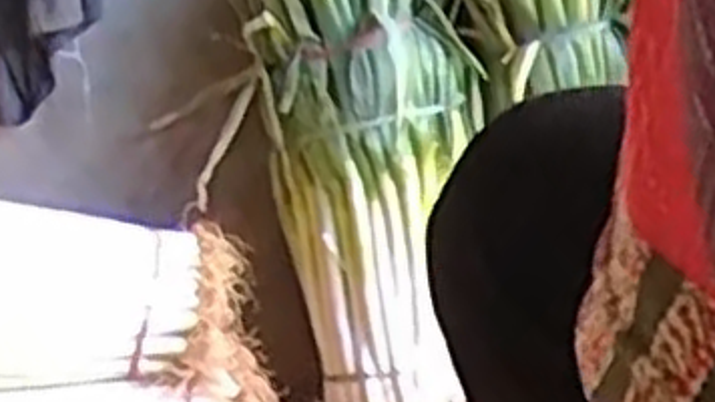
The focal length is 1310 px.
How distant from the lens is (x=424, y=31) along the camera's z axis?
182.3 centimetres

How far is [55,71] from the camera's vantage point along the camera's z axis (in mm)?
1883

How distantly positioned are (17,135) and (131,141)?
0.541 ft

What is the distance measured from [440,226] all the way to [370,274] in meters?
1.38

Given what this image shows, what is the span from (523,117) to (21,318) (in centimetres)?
123.5

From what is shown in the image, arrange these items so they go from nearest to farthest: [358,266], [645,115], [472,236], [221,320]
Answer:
1. [645,115]
2. [472,236]
3. [221,320]
4. [358,266]

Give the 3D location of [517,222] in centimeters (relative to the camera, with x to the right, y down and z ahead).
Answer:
(5.4, 0.7, 44.9)

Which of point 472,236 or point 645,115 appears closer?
point 645,115

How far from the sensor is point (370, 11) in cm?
179.6

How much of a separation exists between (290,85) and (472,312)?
137.8cm

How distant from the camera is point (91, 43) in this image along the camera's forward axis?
1.90 metres

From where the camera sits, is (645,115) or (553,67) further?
(553,67)

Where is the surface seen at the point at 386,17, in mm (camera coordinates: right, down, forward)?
(39, -250, 1796)

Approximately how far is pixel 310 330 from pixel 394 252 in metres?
0.17

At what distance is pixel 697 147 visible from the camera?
22.8cm

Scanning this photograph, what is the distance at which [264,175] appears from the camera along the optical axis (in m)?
1.89

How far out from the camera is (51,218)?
1819 millimetres

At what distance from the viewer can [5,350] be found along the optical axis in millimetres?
1542

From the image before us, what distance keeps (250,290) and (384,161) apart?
10.16 inches

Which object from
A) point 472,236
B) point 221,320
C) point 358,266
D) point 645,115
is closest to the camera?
point 645,115

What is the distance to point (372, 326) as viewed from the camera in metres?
1.82

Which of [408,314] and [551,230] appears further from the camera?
[408,314]

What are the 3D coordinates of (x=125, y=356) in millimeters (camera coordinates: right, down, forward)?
(-277, 186, 1555)
